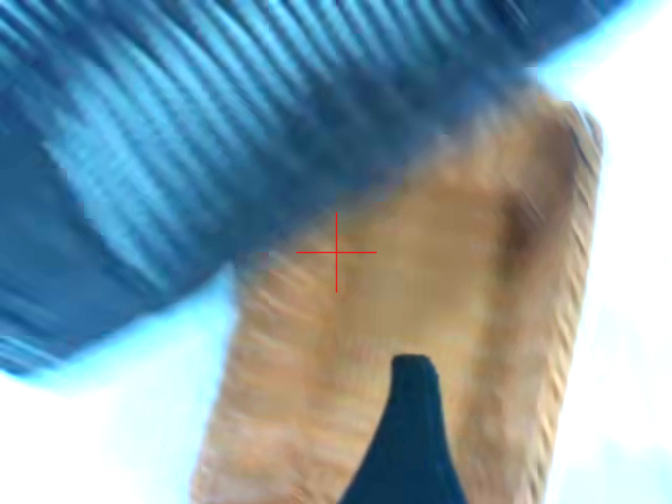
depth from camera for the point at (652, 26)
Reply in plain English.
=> Roughly 48 cm.
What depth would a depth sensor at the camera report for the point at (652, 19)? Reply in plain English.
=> I'd say 48 cm.
